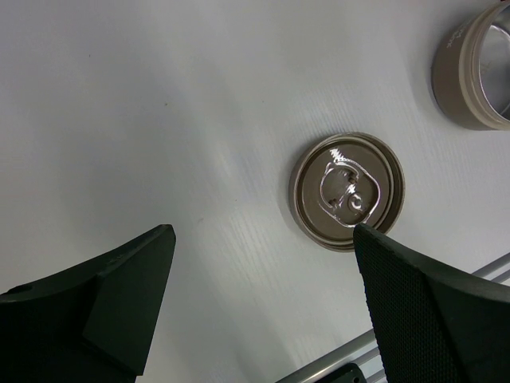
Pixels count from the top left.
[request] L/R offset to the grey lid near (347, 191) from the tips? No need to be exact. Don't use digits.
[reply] Eighty-five millimetres right
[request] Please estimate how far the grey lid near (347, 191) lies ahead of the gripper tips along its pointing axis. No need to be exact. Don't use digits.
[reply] One hundred eighteen millimetres
